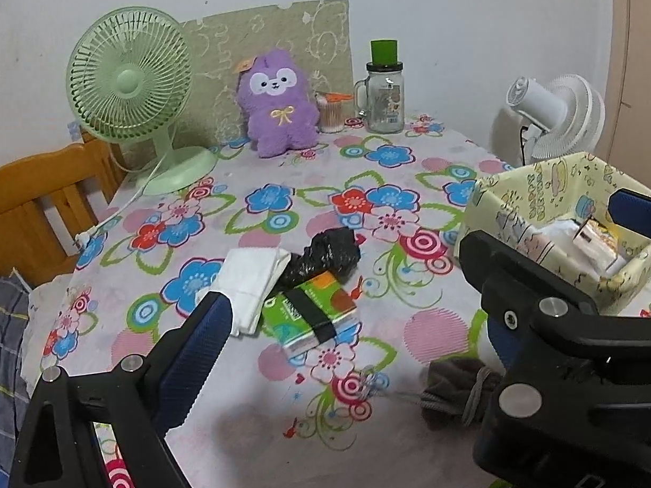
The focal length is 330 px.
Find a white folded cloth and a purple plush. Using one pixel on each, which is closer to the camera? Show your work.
White folded cloth: at (254, 279), depth ≈ 27.1 cm
Purple plush: at (277, 104), depth ≈ 56.7 cm
Compare the depths: 27.1 < 56.7
Closer to the camera: white folded cloth
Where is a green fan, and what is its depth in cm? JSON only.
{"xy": [134, 88], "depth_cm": 36.7}
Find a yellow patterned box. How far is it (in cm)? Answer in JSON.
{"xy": [530, 199], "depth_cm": 30.9}
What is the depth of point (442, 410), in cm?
17.5
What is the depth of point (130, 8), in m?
0.318
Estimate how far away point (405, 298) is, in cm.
29.6
